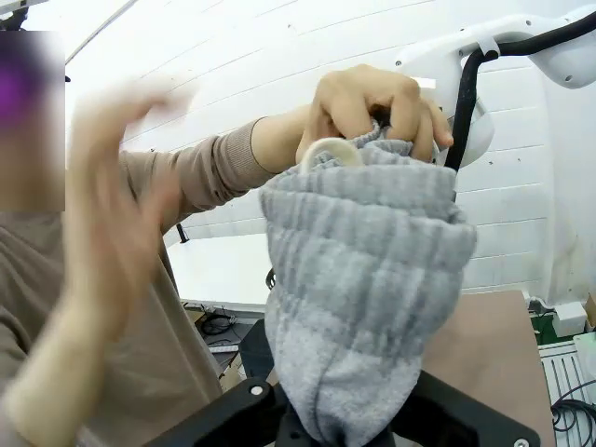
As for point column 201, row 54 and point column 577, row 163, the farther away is point column 201, row 54.
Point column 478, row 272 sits 1.65 m from the camera.
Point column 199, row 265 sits 1.43 m from the camera.
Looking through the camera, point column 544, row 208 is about 1.36 m away.
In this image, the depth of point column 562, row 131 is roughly 1.17 m.
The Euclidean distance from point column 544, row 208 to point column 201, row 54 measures 2.01 m.
